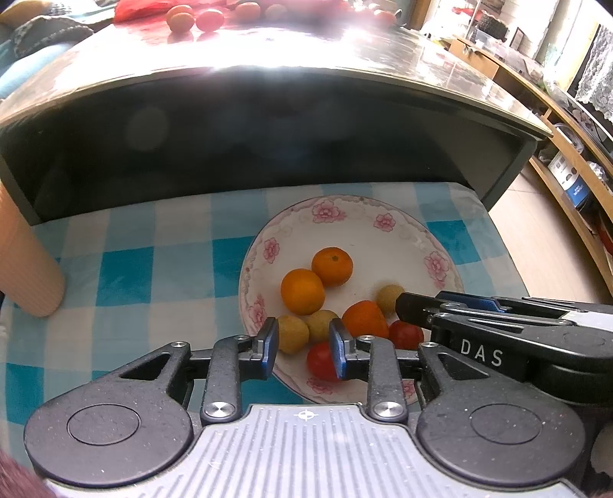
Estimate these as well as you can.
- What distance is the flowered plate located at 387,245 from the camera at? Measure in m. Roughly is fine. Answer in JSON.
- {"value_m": 0.26}
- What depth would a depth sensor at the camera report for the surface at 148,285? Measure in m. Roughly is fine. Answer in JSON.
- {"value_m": 0.22}
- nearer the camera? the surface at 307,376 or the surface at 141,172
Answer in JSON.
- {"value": "surface at 307,376"}
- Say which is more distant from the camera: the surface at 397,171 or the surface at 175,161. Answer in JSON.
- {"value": "surface at 397,171"}
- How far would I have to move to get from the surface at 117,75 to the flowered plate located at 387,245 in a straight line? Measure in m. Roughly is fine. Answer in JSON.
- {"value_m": 0.27}
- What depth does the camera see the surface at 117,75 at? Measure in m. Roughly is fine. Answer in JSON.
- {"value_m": 0.14}
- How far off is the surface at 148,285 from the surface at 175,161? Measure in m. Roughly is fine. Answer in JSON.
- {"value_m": 0.11}
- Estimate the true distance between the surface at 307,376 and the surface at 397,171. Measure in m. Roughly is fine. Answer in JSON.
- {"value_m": 0.23}
